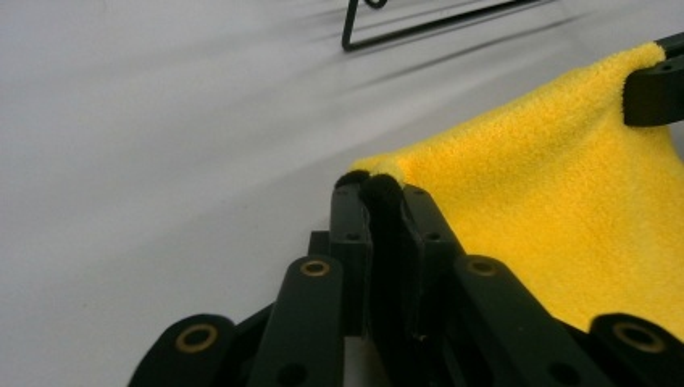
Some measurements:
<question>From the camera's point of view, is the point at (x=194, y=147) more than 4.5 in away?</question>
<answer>yes</answer>
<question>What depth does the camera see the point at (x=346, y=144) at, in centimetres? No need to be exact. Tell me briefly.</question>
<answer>Measured from the camera, the point at (x=346, y=144) is 16 cm away.</answer>
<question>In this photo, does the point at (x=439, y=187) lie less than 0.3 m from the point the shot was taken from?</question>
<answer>yes</answer>
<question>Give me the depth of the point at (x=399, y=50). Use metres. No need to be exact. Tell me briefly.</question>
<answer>The point at (x=399, y=50) is at a depth of 0.20 m.</answer>
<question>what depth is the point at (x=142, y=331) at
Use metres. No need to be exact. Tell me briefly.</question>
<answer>The point at (x=142, y=331) is at a depth of 0.11 m.</answer>
